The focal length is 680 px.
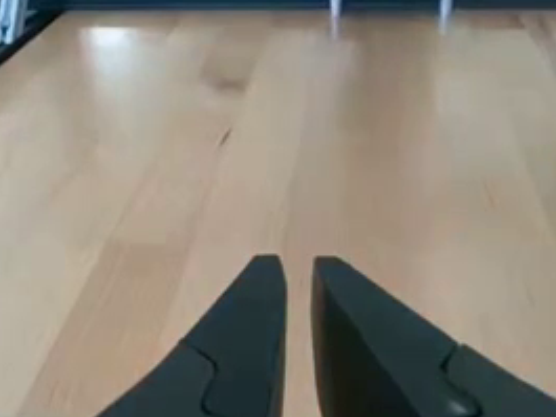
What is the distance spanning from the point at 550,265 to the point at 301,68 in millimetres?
297

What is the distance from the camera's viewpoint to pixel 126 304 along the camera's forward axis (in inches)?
12.89

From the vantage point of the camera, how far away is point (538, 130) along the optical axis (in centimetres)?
45.5

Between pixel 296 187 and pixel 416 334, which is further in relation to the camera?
pixel 296 187

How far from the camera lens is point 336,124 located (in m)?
0.48

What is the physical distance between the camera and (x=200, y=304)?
32.9 cm

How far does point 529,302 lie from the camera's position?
1.041 feet

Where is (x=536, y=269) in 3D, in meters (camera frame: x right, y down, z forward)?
(0.123, 0.029, 0.337)

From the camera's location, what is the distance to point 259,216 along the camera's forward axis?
387 mm

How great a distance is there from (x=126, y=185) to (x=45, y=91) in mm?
191

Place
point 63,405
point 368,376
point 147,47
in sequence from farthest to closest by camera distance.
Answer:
point 147,47, point 63,405, point 368,376

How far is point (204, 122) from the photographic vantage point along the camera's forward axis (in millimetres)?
495

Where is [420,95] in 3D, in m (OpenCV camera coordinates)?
(0.105, -0.085, 0.512)

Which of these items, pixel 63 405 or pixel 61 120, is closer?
pixel 63 405

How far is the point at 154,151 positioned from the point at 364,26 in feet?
0.96

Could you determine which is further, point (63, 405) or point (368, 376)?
point (63, 405)

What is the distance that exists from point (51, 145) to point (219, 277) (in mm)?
200

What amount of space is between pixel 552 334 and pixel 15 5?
60.1cm

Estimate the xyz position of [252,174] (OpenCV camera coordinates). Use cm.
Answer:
(-1.7, -2.1, 42.6)

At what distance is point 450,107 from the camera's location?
1.612 feet

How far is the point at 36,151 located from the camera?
1.534 feet

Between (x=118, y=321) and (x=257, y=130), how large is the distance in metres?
0.20

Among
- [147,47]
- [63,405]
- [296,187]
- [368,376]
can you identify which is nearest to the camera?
[368,376]
